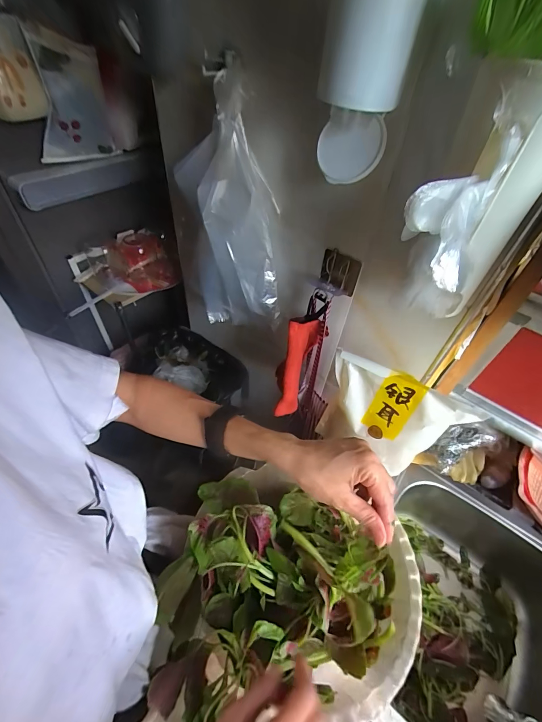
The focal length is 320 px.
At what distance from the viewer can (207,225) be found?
1.744 feet

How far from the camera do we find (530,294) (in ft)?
1.49

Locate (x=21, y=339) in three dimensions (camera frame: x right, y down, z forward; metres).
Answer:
(-0.178, -0.016, 0.228)

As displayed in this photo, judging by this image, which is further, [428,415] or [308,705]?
[428,415]

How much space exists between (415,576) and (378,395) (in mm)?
256

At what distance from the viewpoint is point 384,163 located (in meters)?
0.41

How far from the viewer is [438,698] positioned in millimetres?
556

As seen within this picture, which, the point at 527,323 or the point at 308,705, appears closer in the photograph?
the point at 308,705

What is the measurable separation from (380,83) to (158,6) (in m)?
0.36

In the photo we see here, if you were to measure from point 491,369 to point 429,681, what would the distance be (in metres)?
0.57

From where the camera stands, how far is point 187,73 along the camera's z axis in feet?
1.58

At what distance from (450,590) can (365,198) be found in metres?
0.80

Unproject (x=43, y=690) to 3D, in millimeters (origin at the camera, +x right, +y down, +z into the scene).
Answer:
(-142, 206, 200)

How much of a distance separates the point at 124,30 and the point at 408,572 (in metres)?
0.84

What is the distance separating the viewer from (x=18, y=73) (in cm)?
51.9

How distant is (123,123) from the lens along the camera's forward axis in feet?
2.14

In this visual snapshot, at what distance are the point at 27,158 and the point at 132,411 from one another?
58.7 centimetres

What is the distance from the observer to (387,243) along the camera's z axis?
0.55 metres

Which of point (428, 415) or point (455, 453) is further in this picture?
point (455, 453)

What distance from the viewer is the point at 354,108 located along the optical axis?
0.31m

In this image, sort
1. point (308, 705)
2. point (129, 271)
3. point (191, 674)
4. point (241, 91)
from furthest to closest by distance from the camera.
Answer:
point (129, 271), point (241, 91), point (191, 674), point (308, 705)

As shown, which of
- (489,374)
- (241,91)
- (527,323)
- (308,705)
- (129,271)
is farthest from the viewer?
(129,271)

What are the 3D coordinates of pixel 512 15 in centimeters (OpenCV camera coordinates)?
(17.5, -25.0, 23.1)
